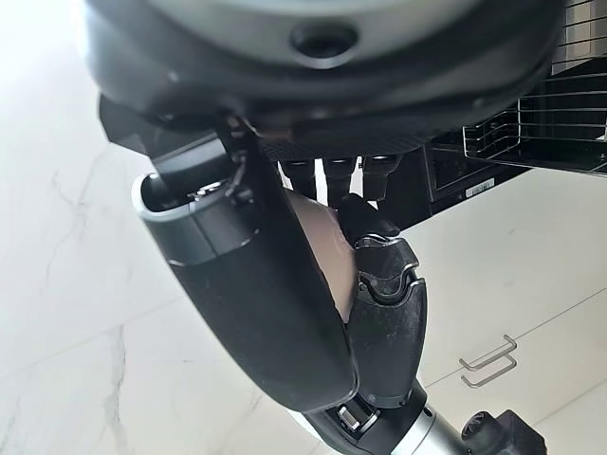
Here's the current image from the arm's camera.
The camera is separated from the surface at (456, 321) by 58 cm.
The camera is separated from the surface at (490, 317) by 60 cm.
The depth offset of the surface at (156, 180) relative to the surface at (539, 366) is -65 cm.
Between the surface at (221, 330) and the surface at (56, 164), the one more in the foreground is the surface at (221, 330).
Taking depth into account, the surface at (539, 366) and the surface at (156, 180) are 96 cm apart.
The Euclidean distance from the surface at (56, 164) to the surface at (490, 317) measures 104 cm.
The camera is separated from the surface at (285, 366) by 8 cm.
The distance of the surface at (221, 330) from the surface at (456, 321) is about 63 cm.
